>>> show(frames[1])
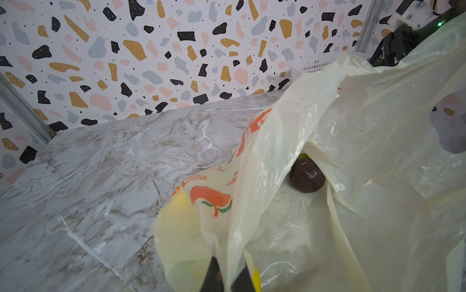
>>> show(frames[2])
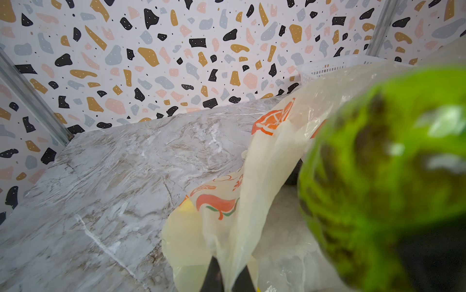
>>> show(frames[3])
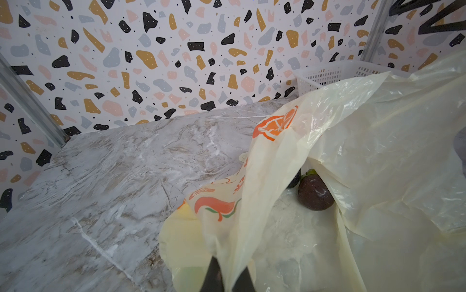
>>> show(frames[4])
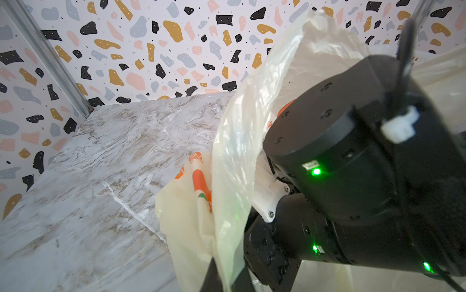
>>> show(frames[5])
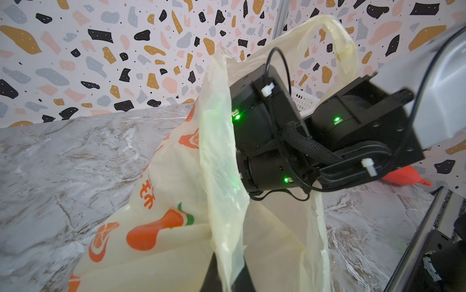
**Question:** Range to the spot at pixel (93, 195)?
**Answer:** Around 0.317 m.

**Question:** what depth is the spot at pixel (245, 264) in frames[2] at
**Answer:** Around 0.075 m.

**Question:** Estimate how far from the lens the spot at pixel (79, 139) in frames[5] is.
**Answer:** Around 0.427 m.

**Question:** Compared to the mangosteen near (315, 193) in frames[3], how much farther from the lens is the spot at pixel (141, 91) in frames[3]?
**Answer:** Around 0.288 m.

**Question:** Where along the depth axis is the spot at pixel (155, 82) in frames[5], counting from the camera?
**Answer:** Around 0.592 m.

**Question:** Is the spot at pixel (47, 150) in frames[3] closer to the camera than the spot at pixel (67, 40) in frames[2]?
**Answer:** No.

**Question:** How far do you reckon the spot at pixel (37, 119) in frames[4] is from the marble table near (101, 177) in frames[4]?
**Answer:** Around 0.287 m.

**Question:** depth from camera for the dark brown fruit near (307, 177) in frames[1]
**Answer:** Around 0.282 m.

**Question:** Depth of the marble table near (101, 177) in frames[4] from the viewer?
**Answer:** Around 0.351 m.

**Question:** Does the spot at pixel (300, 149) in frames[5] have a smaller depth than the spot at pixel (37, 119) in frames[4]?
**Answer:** Yes.

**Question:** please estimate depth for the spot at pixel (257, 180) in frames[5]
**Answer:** Around 0.188 m.

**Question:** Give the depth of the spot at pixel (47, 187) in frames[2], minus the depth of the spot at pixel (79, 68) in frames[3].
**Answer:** -0.088 m.

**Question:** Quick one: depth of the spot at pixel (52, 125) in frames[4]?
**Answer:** Around 0.474 m.

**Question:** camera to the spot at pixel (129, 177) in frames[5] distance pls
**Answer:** Around 0.358 m.

